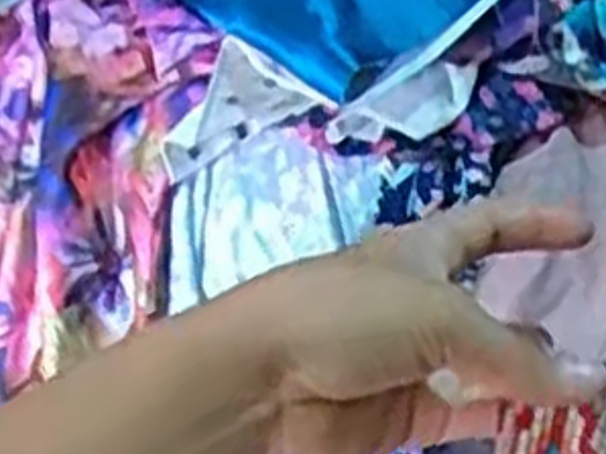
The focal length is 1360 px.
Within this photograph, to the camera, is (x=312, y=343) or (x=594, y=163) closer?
(x=312, y=343)

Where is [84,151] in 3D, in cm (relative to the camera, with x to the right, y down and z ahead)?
(-11.1, -3.8, 69.9)

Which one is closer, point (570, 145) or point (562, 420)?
point (562, 420)

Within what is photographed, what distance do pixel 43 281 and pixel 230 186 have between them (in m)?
0.11

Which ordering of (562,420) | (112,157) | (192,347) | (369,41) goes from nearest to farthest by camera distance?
(192,347), (562,420), (369,41), (112,157)

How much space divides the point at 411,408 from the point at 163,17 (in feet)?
1.20

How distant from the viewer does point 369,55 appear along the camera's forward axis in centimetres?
63.9

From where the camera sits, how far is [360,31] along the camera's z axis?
643 millimetres

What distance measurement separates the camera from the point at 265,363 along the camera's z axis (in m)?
0.37

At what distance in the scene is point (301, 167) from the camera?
68.4 centimetres

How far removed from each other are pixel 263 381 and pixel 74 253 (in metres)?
0.35

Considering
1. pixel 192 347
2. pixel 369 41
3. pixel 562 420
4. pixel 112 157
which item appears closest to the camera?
pixel 192 347

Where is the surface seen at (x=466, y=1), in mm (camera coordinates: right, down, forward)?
(81, -111, 662)

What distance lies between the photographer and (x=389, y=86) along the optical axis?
0.66 m

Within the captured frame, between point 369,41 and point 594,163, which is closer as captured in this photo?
point 369,41

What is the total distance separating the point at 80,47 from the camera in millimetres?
711

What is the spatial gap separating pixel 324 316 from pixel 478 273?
12.63 inches

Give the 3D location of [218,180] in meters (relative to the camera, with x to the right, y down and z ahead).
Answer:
(-0.042, -0.024, 0.688)

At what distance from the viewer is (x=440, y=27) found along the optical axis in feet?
2.17

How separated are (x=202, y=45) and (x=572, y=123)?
0.20 metres

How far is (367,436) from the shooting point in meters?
0.40

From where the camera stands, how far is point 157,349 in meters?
0.36

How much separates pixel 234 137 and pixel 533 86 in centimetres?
16.0
